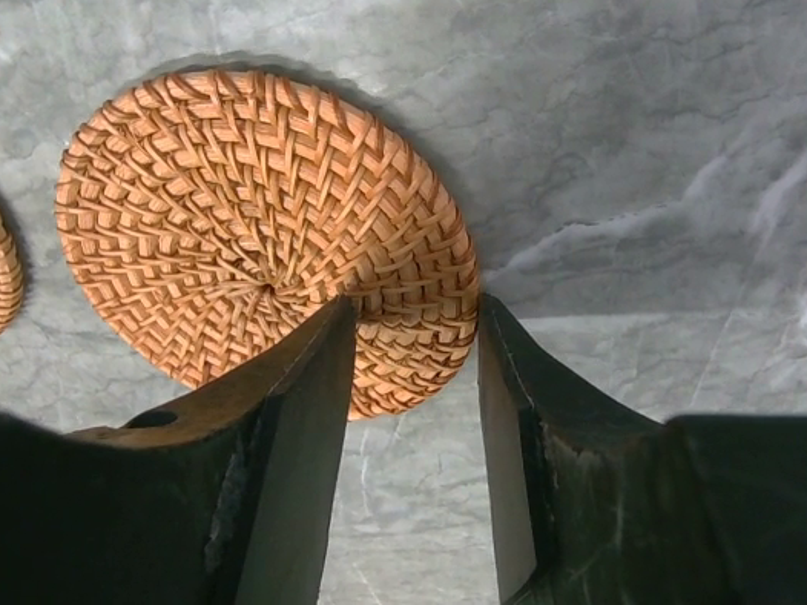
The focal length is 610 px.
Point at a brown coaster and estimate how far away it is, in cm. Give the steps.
Location: (229, 201)
Endpoints: (56, 197), (477, 278)
Span in the image = √((477 − 56)² + (278 − 197)²) = 429 px
True span ≈ 10.1 cm
Depth = focal length × true span ÷ span in the image = 610 × 10.1 ÷ 429 = 14.4 cm
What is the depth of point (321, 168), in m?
0.126
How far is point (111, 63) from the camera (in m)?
0.128
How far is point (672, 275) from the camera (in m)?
0.138
